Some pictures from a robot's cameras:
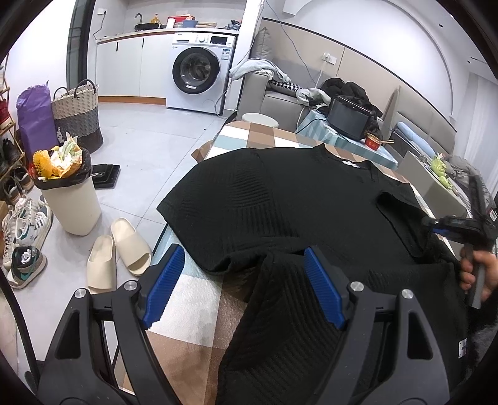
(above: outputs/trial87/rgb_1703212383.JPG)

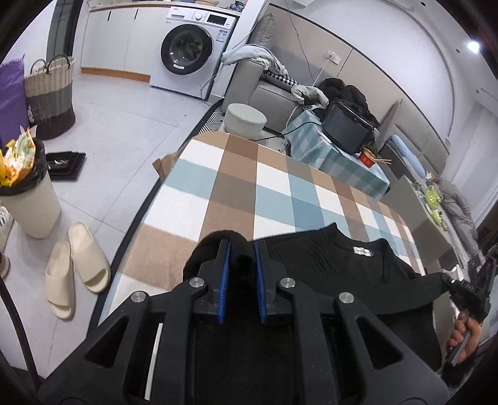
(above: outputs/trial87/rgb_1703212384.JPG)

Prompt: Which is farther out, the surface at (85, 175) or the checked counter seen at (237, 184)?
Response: the surface at (85, 175)

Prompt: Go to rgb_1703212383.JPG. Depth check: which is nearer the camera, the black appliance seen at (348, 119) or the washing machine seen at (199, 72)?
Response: the black appliance

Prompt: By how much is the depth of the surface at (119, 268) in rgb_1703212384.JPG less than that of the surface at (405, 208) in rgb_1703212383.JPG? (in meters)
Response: 0.128 m

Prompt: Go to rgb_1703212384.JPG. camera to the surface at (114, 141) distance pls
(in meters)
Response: 1.058 m

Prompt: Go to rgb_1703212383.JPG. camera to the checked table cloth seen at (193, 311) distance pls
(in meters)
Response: 0.180 m

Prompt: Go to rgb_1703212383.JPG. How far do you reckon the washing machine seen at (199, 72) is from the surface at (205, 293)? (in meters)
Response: 2.191 m

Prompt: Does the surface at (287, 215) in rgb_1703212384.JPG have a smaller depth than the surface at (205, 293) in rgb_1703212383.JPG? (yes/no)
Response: no

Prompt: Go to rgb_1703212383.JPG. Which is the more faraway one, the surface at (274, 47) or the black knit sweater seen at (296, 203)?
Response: the surface at (274, 47)

